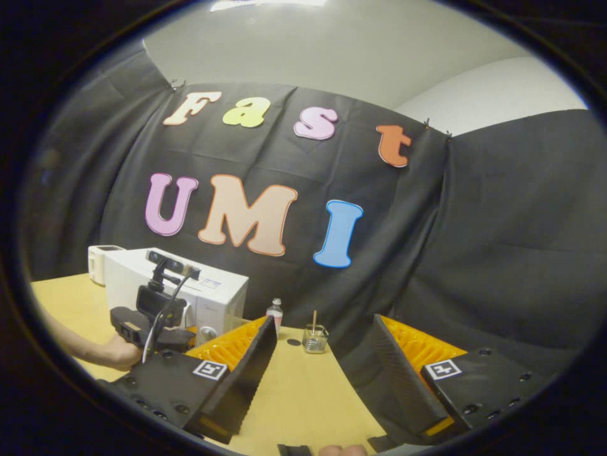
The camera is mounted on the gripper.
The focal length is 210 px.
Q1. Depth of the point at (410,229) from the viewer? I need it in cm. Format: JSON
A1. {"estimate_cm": 84.0}

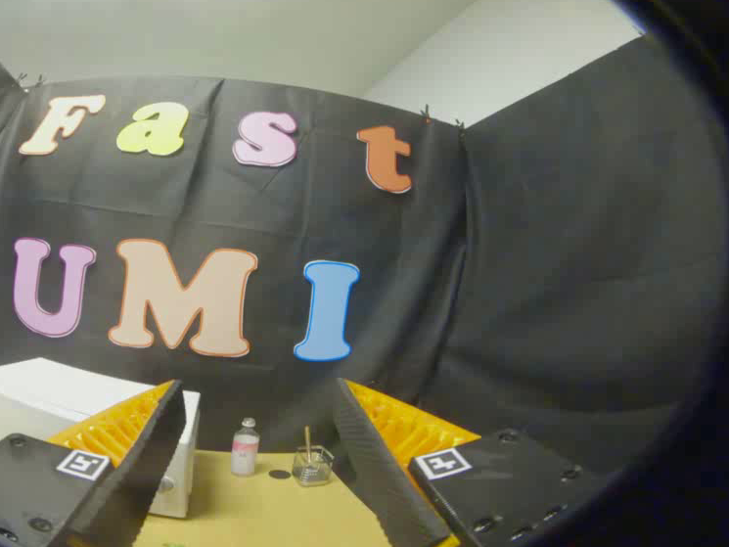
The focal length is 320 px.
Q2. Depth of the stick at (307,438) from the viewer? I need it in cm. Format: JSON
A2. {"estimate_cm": 70.5}

